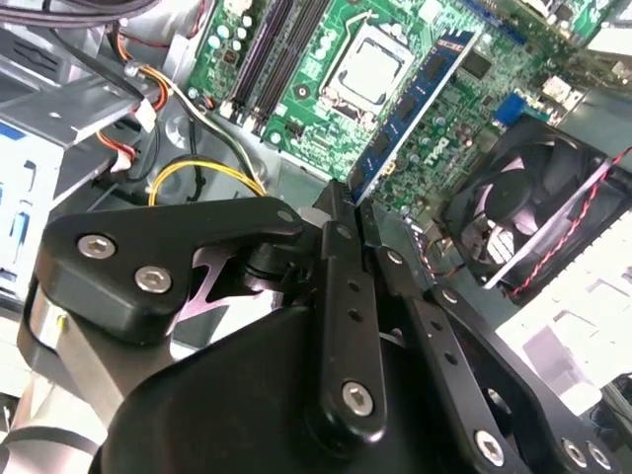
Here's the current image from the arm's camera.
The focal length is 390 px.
need distance the point at (x=434, y=186) to the square silver processor socket near (x=367, y=68)
Reply in plain English.
=> I get 11.8 centimeters.
need distance the point at (x=480, y=432) to the point at (x=82, y=237)
Reply in plain English.
=> I get 8.3 centimeters.
need distance the point at (x=363, y=135) to the point at (x=434, y=404)
Reply in plain English.
=> I get 27.2 centimeters.
need distance the point at (x=374, y=342) to the point at (x=182, y=391)
Reply in plain English.
=> I get 3.9 centimeters.
What's the range from the camera to the point at (x=434, y=404)? Reply in plain English.
=> Approximately 7.5 centimeters.
Given the square silver processor socket near (x=367, y=68) and the point at (x=434, y=186), return the one farther from the camera. Reply in plain English.
=> The point at (x=434, y=186), I'd say.
I need to know which is nearer the camera, the point at (x=363, y=135) or the point at (x=374, y=342). Reply in plain English.
=> The point at (x=374, y=342) is closer to the camera.
